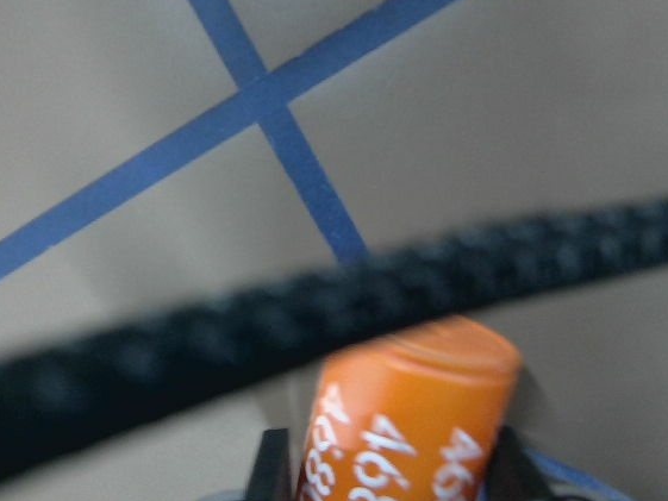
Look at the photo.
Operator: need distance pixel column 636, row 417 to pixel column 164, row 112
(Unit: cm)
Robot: Looks like 16.9 cm.
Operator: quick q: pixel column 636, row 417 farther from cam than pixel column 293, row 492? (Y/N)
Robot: Y.
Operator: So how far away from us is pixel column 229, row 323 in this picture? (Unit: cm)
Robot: 16.9 cm, roughly.
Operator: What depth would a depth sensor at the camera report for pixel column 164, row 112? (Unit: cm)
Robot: About 16.9 cm.
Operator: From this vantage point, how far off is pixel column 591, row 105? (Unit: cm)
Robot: Maybe 15.3 cm.
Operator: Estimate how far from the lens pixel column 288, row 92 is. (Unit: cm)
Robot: The camera is 16.5 cm from pixel column 288, row 92.
